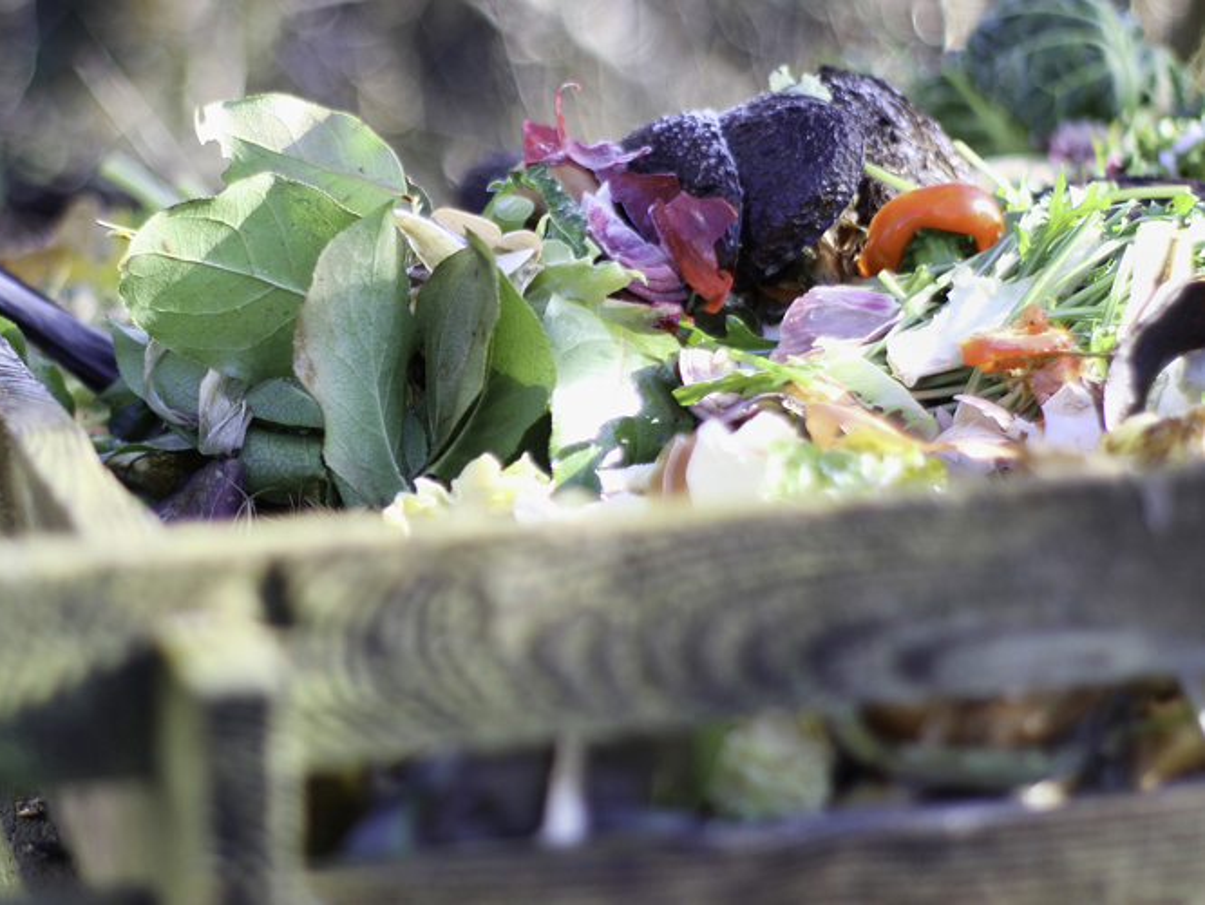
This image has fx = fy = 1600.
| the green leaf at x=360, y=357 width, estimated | 4.8 centimeters. |
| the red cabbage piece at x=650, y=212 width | 4.8 centimeters. |
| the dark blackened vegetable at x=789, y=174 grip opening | 5.7 centimeters. |
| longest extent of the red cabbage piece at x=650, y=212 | 12.4 centimeters. |
